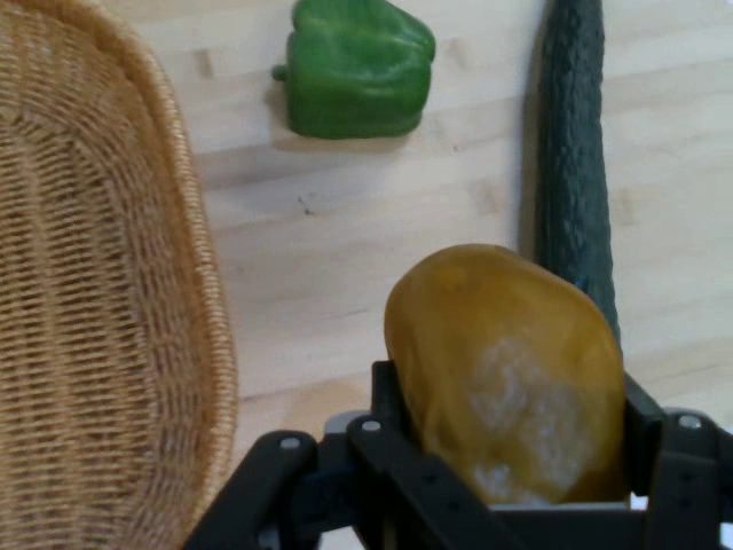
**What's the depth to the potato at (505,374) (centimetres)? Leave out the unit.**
14.5

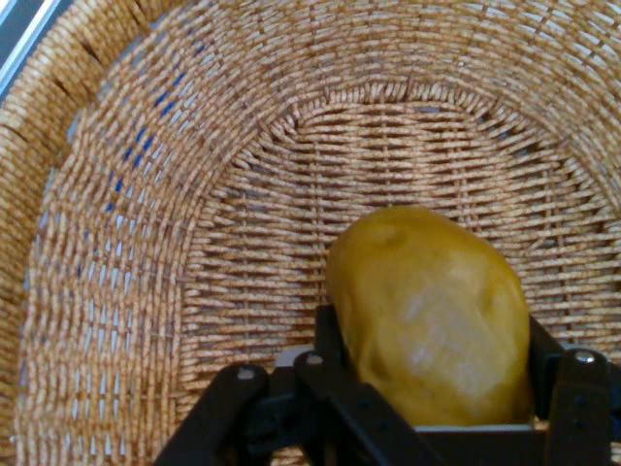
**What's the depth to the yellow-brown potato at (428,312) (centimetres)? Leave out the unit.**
14.7

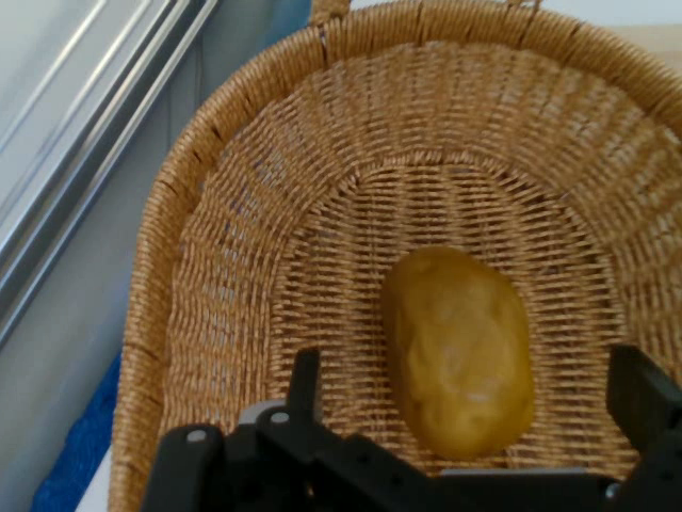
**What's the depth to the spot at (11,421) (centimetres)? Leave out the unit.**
48.0

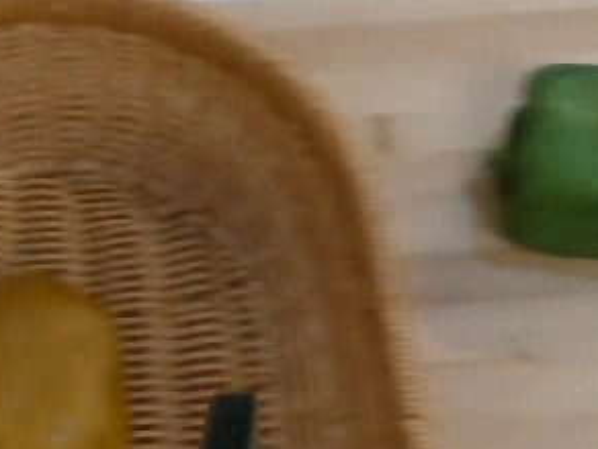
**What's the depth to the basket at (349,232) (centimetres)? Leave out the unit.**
44.6

